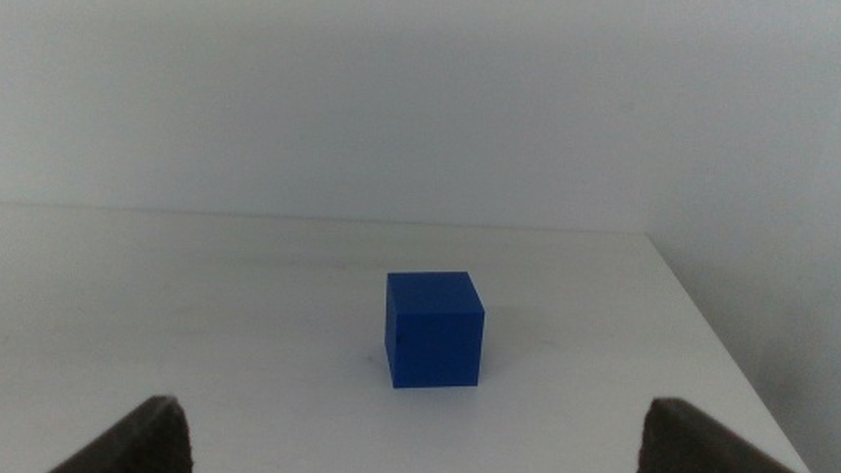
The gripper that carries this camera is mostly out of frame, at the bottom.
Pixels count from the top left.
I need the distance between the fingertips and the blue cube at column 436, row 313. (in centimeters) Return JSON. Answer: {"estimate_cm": 29.2}
